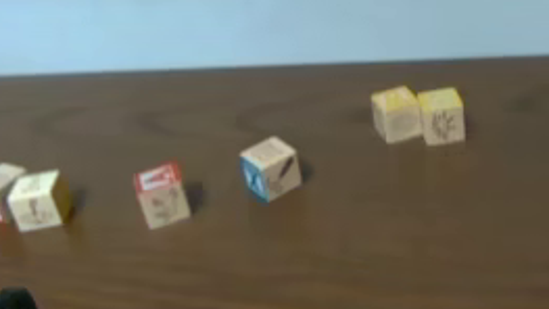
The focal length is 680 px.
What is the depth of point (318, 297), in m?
0.387
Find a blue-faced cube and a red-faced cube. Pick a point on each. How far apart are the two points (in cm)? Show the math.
Blue-faced cube: pixel (270, 163), depth ≈ 45.8 cm
Red-faced cube: pixel (157, 184), depth ≈ 45.4 cm
Gap in the image plane ≈ 7.7 cm
Depth gap = 45.8 - 45.4 = 0.4 cm
Distance = √(gap in the image plane² + depth gap²) = √(7.7² + 0.4²) = 7.7 cm
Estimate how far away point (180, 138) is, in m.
0.566
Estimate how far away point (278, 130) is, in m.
0.556
